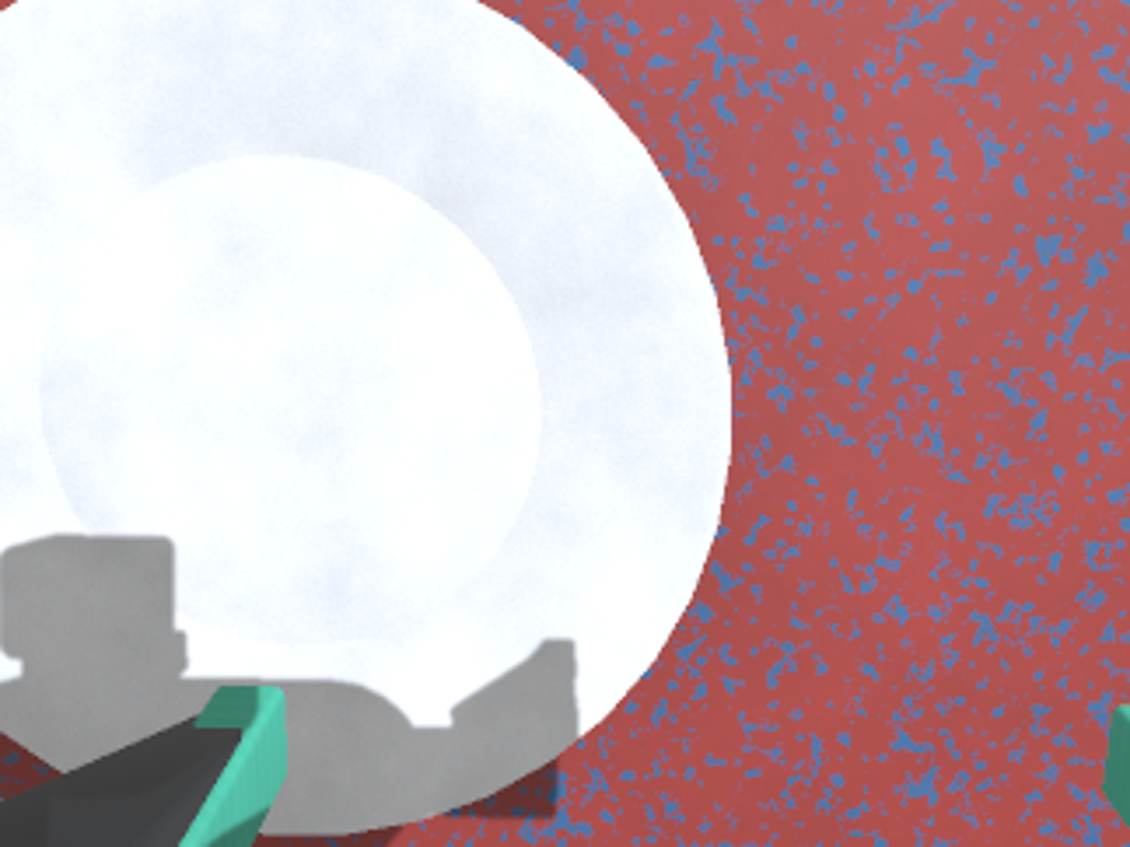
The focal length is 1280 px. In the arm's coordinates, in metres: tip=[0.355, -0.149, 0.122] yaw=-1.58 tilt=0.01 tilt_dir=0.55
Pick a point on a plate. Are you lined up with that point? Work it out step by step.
Plate: pixel (274, 376)
Going straight down, the gripper lands at: (653, 374)
Gap right in the picture ≈ -0.099 m
Gap up in the picture ≈ -0.005 m
Picture right, in the arm's axes = (cos(yaw), sin(yaw)) = (cos(-1.58), sin(-1.58)) = (-0.009, -1.000)
Picture up, in the arm's axes = (-sin(yaw), cos(yaw)) = (1.000, -0.009)
Move = gap right * picture right + gap up * picture up = -0.099 * (-0.009, -1.000) + (-0.005) * (1.000, -0.009) = (-0.004, 0.099) m
Target = tip + move = (0.355, -0.149) + (-0.004, 0.099) = (0.351, -0.050) m
Distance to move = sqrt((-0.004)^2 + 0.099^2) = 0.099 m
Lined up (within 0.02 m)? 0.099 >= 0.02, so no
